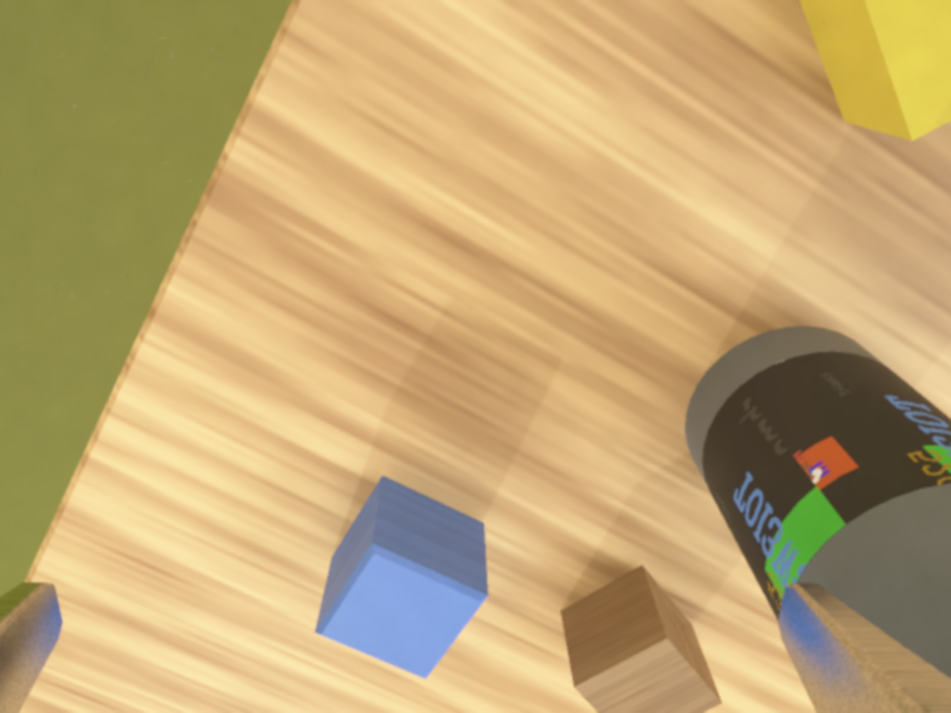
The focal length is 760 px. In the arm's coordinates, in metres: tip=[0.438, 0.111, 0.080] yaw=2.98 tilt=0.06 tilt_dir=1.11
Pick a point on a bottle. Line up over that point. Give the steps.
Bottle: at (887, 513)
Where the gripper would land: (439, 285)
Gap right in the picture ≈ 0.072 m
Gap up in the picture ≈ -0.014 m
Picture right, in the arm's axes = (cos(yaw), sin(yaw)) = (cos(2.98), sin(2.98)) = (-0.987, 0.161)
Picture up, in the arm's axes = (-sin(yaw), cos(yaw)) = (-0.161, -0.987)
Move = gap right × picture right + gap up × picture up = 0.072 × (-0.987, 0.161) + (-0.014) × (-0.161, -0.987) = (-0.069, 0.025) m
New position = tip + move = (0.438, 0.111) + (-0.069, 0.025) = (0.369, 0.136) m
Length of the move = √((-0.069)² + 0.025²) = 0.073 m
Lined up before moving (within 0.02 m)? 0.073 ≥ 0.02, so no
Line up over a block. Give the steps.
Block: at (404, 578)
Where the gripper would land: (439, 285)
Gap right in the picture ≈ -0.007 m
Gap up in the picture ≈ -0.060 m
Picture right, in the arm's axes = (cos(yaw), sin(yaw)) = (cos(2.98), sin(2.98)) = (-0.987, 0.161)
Picture up, in the arm's axes = (-sin(yaw), cos(yaw)) = (-0.161, -0.987)
Move = gap right × picture right + gap up × picture up = -0.007 × (-0.987, 0.161) + (-0.060) × (-0.161, -0.987) = (0.017, 0.058) m
New position = tip + move = (0.438, 0.111) + (0.017, 0.058) = (0.455, 0.169) m
Length of the move = √(0.017² + 0.058²) = 0.060 m
Lined up before moving (within 0.02 m)? 0.060 ≥ 0.02, so no
